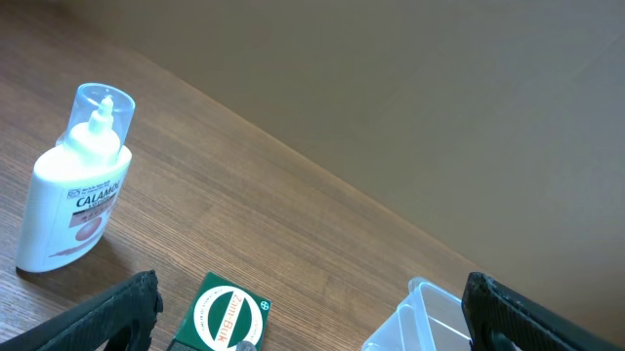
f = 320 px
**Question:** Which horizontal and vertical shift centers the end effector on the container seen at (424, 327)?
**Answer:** 0.086 m to the right, then 0.139 m down

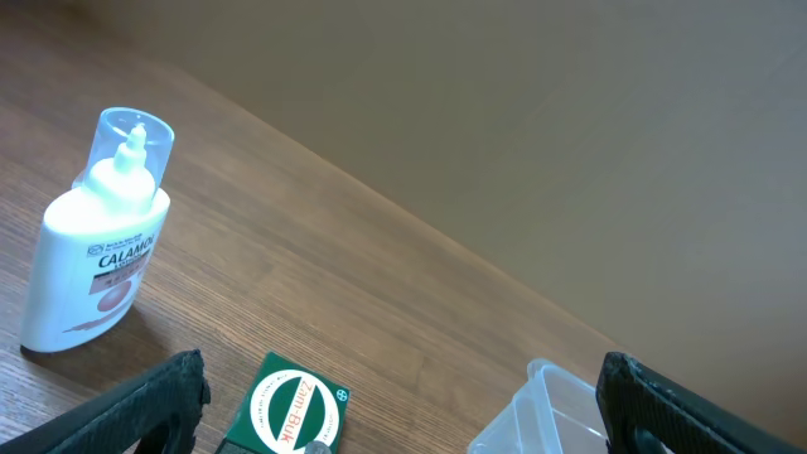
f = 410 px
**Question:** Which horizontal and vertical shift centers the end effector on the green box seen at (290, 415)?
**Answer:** 0.065 m to the left, then 0.128 m down

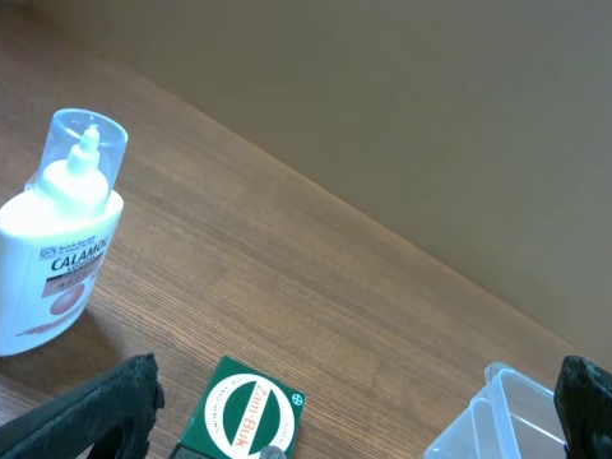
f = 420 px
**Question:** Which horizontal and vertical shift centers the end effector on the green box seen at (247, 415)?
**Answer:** 0.065 m to the left, then 0.129 m down

